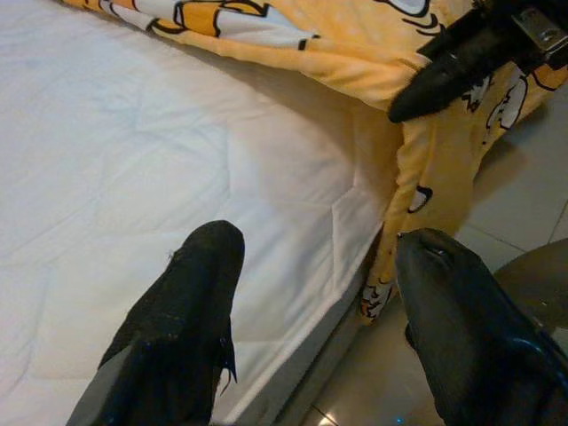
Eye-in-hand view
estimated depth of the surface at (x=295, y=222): 31.4 centimeters
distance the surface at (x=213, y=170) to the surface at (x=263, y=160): 4.4 centimeters
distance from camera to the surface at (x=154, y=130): 33.0 centimeters
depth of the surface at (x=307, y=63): 26.0 centimeters
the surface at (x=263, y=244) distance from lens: 29.6 centimeters
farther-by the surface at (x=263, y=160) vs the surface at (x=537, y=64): 12.1 centimeters
